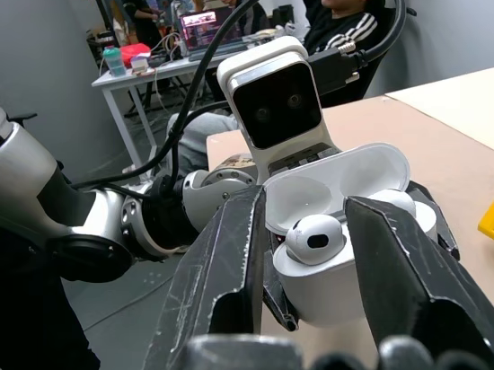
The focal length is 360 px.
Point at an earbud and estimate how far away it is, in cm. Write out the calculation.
Pixel: (316, 239)
Edge pixels: (287, 247), (342, 233)
Size in the image = √((342 - 287)² + (247 - 233)²) = 57 px
Physical size ≈ 2.0 cm
Distance = focal length × physical size / size in the image = 360 × 2.0 / 57 = 12.6 cm
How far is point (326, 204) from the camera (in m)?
0.17
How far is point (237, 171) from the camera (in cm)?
27.3
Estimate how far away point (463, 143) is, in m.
0.52
